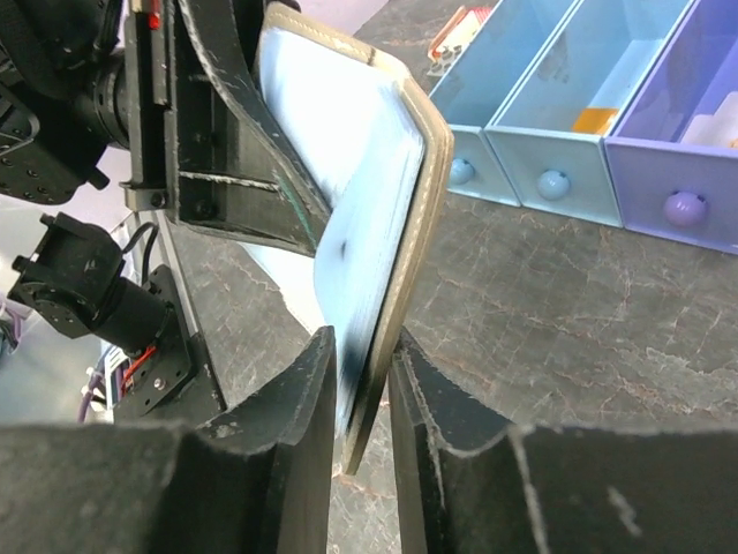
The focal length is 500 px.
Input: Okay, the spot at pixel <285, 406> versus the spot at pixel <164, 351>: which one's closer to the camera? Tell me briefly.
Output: That's the spot at pixel <285, 406>.
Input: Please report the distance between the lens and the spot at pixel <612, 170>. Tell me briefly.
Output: About 26.6 centimeters from the camera.
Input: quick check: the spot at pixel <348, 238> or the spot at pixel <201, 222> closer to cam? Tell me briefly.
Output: The spot at pixel <348, 238> sits closer.
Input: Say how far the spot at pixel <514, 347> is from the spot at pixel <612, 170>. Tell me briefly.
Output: They're about 11.5 centimeters apart.
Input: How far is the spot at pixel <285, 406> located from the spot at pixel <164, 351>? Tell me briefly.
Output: The distance is about 44.5 centimeters.
